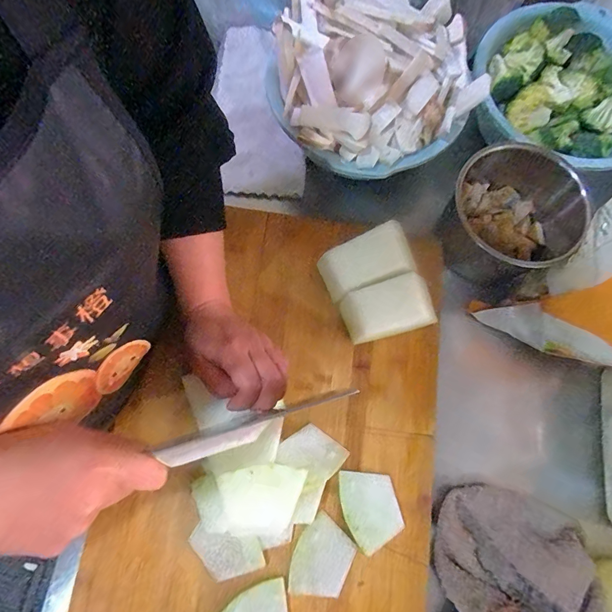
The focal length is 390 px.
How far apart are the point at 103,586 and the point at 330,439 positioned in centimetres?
23.7

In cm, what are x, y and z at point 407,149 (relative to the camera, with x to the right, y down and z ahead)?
(10.3, -15.7, 39.0)

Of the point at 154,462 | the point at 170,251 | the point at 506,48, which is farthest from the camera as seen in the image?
the point at 506,48

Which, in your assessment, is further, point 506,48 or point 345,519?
point 506,48

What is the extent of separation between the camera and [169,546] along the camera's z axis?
0.355 meters

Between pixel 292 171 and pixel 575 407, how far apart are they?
40.9 cm

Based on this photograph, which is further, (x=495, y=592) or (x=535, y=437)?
(x=535, y=437)

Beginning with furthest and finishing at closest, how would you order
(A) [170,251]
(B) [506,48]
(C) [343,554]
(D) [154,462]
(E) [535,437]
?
(B) [506,48] → (E) [535,437] → (C) [343,554] → (A) [170,251] → (D) [154,462]

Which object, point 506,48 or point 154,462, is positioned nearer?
point 154,462

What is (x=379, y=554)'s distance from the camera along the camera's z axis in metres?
0.359

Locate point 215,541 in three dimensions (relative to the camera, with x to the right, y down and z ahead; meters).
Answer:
(-0.083, 0.215, 0.354)

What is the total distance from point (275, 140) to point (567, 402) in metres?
0.445

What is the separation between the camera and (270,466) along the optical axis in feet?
1.133

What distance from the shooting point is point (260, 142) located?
0.476m

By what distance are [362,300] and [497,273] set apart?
0.170 meters

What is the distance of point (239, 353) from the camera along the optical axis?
1.043ft

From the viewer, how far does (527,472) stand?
1.313 feet

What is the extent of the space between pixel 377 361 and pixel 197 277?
0.650 ft

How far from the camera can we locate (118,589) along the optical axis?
1.123ft

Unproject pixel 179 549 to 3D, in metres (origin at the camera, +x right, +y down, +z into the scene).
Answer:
(-0.116, 0.223, 0.354)

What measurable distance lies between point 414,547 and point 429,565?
0.82 inches

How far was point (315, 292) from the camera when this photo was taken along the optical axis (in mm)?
422

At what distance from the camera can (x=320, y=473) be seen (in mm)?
358
